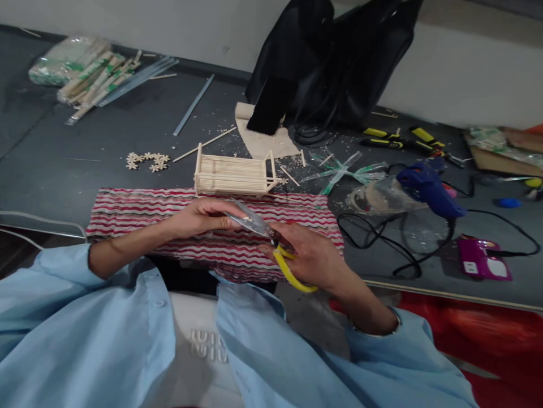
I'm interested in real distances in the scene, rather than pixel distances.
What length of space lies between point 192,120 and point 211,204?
0.317 m

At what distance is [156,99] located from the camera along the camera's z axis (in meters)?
0.369

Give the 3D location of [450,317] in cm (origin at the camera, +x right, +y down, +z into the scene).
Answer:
(57.3, 50.5, 80.5)

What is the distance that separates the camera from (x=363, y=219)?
446 millimetres

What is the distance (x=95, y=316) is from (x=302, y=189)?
0.410 m

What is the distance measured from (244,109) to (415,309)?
107.2 centimetres

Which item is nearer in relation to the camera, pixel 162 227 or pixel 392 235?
pixel 162 227

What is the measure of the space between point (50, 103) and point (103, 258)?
1.485ft

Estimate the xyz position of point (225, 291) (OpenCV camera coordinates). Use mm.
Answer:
(-68, 170, 258)

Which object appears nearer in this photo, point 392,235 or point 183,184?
point 183,184

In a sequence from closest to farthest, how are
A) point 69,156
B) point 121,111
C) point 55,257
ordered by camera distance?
point 55,257
point 69,156
point 121,111

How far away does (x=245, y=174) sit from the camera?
334mm

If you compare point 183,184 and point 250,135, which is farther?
point 250,135

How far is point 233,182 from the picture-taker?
316mm

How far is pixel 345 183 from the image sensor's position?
0.471 metres

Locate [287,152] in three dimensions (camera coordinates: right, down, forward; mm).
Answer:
(31, -159, 439)

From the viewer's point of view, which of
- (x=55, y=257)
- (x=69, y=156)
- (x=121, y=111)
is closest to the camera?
(x=55, y=257)

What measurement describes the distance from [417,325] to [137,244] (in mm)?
406

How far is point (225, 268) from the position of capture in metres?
0.310

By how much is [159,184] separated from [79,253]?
0.190m

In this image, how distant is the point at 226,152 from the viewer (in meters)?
0.384

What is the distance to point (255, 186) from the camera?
1.077ft

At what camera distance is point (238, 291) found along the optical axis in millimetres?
279
